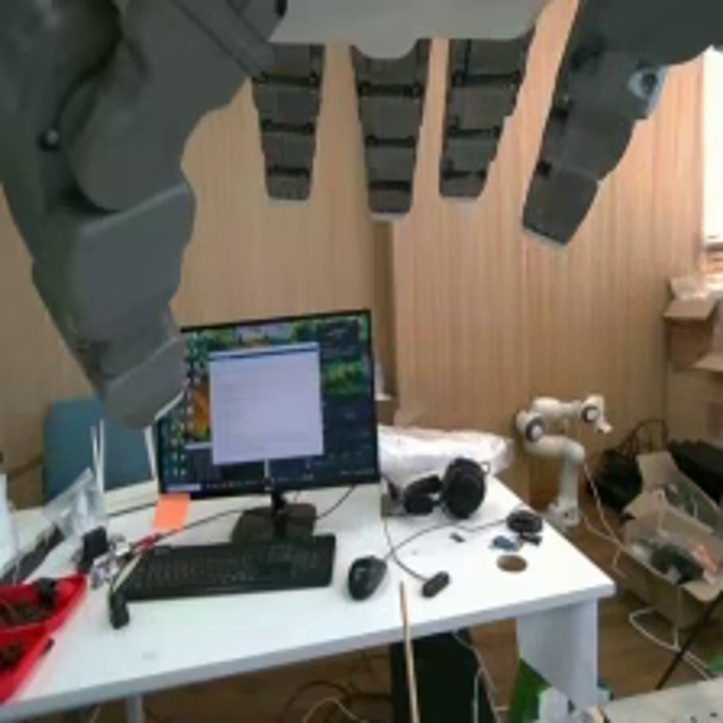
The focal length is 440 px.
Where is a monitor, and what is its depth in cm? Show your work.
Position in the image: (275, 408)
Opposite edges: (159, 436), (374, 418)
Size in the image = √((374 − 159)² + (436 − 418)²) = 216 px
Real size ≈ 54.7 cm
Distance from the camera = focal length × real size ÷ size in the image = 440 × 54.7 ÷ 216 = 111.4 cm
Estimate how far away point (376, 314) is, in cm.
269.8
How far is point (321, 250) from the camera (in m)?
2.625
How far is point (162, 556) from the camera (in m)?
1.016
